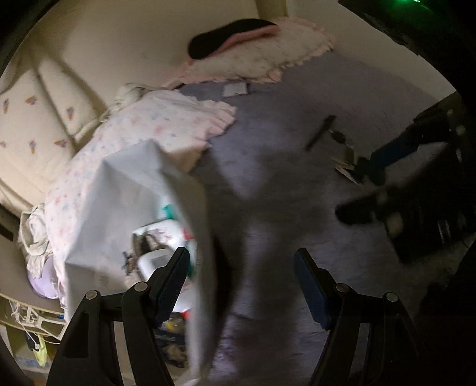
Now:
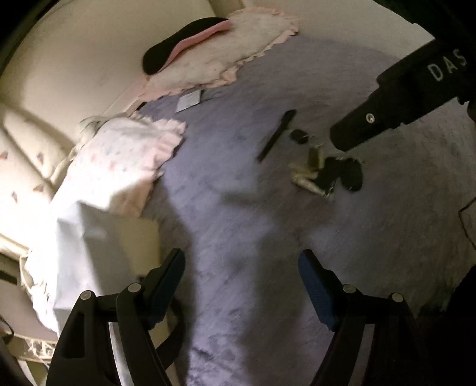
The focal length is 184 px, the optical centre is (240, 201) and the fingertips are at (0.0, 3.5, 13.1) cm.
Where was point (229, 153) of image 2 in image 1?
[280, 140]
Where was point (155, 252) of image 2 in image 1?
[203, 213]
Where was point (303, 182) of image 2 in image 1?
[343, 171]
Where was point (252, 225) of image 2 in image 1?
[303, 198]
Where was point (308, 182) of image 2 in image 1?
[346, 172]
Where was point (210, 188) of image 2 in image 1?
[264, 165]
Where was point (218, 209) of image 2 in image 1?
[272, 182]
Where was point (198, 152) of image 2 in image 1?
[250, 134]
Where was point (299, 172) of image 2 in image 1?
[340, 163]
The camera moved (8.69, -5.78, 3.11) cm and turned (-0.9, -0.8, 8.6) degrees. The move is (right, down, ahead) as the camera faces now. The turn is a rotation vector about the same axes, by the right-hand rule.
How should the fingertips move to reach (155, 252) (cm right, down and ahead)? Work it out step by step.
In image 1: (203, 213)
Lens distortion: too large to triangulate
Depth ≈ 27.0 cm
Right of the camera ≈ -13.9 cm
Down from the camera ≈ 8.4 cm
From the fingertips = (right, down, depth) - fingertips = (-13.9, 8.4, 27.0) - (0.0, 3.5, 13.1) = (-13.9, 4.9, 13.9) cm
Between the fingers? no
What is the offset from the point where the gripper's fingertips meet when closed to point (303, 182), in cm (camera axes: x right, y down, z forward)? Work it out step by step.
In image 1: (343, 171)
Lens distortion: too large to triangulate
Depth ≈ 25.0 cm
Right of the camera ≈ 8.9 cm
Down from the camera ≈ -2.8 cm
From the fingertips = (right, down, depth) - fingertips = (8.9, -2.8, 25.0) - (0.0, 3.5, 13.1) = (8.9, -6.3, 11.9) cm
Between the fingers? no
